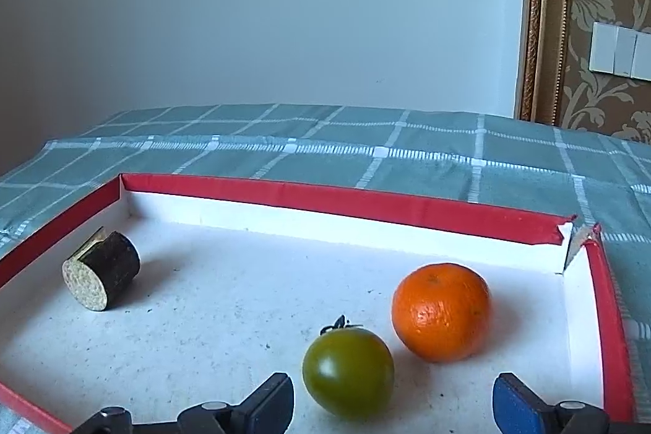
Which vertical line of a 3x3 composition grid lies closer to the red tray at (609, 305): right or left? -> Right
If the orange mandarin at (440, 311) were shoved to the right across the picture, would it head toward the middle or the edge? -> The edge
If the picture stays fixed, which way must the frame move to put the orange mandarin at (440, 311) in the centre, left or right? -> Right
